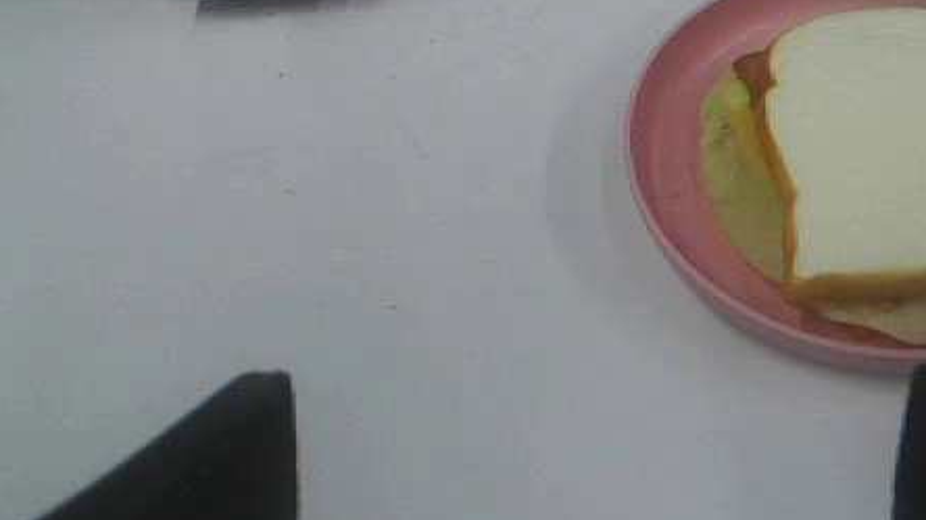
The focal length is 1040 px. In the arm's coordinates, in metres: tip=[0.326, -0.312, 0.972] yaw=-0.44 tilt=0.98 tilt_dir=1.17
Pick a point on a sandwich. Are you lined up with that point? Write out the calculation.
Sandwich: pixel (918, 151)
Spot straight below the gripper: below the picture
Gap right in the picture ≈ 0.115 m
Gap up in the picture ≈ 0.189 m
Picture right, in the arm's axes = (cos(yaw), sin(yaw)) = (cos(-0.44), sin(-0.44)) = (0.905, -0.426)
Picture up, in the arm's axes = (-sin(yaw), cos(yaw)) = (0.426, 0.905)
Move = gap right × picture right + gap up × picture up = 0.115 × (0.905, -0.426) + 0.189 × (0.426, 0.905) = (0.185, 0.122) m
Goal = tip + move = (0.326, -0.312) + (0.185, 0.122) = (0.511, -0.190) m
Length of the move = √(0.185² + 0.122²) = 0.222 m
Lined up (within 0.02 m)? 0.222 ≥ 0.02, so no
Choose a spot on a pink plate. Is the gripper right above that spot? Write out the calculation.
Pink plate: pixel (658, 128)
Spot straight below the gripper: below the picture
Gap right in the picture ≈ 0.018 m
Gap up in the picture ≈ 0.233 m
Picture right, in the arm's axes = (cos(yaw), sin(yaw)) = (cos(-0.44), sin(-0.44)) = (0.905, -0.426)
Picture up, in the arm's axes = (-sin(yaw), cos(yaw)) = (0.426, 0.905)
Move = gap right × picture right + gap up × picture up = 0.018 × (0.905, -0.426) + 0.233 × (0.426, 0.905) = (0.116, 0.203) m
Goal = tip + move = (0.326, -0.312) + (0.116, 0.203) = (0.442, -0.109) m
Length of the move = √(0.116² + 0.203²) = 0.234 m
Lined up (within 0.02 m)? 0.234 ≥ 0.02, so no
